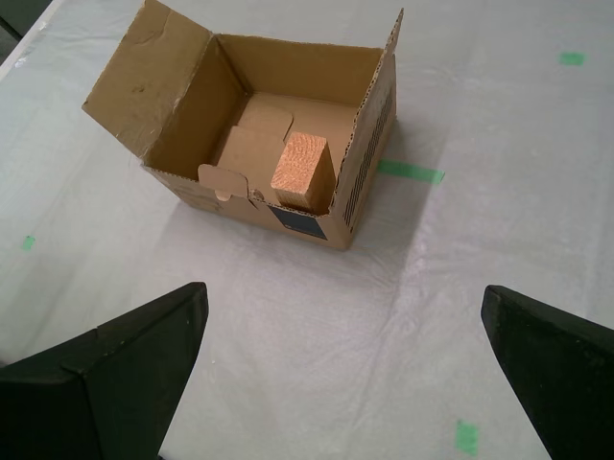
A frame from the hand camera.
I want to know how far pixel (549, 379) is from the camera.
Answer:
8 cm.
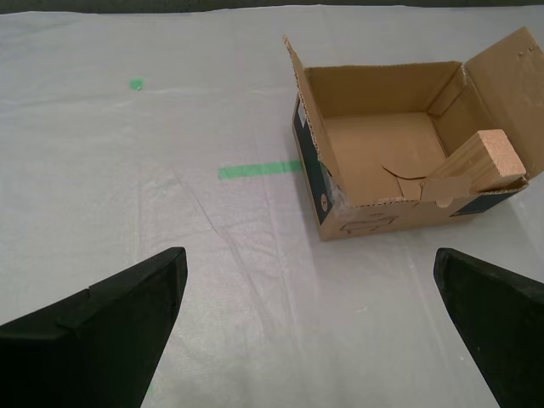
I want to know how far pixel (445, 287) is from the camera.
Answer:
10 cm.
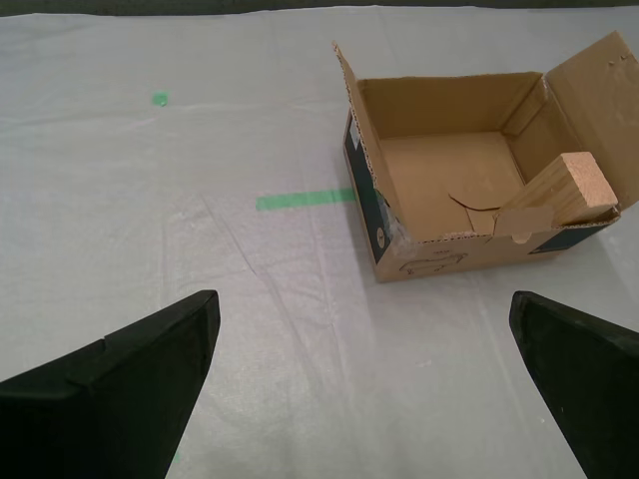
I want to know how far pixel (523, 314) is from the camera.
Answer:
10 cm.
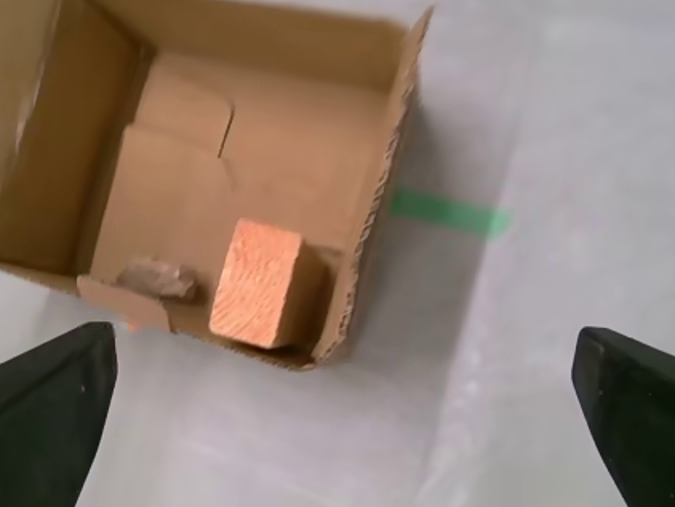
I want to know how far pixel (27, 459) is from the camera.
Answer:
8 cm.
